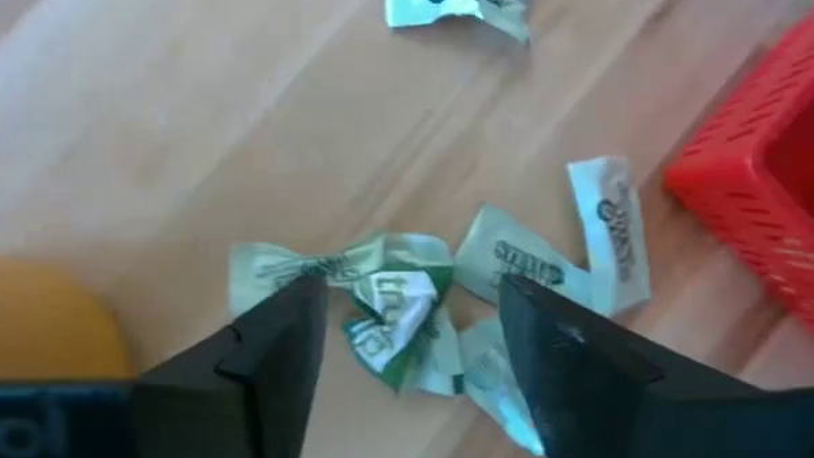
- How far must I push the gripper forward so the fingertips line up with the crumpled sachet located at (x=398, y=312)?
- About 1.5in along the axis.
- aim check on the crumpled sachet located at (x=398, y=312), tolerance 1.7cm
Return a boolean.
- False
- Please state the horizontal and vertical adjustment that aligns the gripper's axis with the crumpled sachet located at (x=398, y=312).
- Go 0.2in left and 1.1in down.
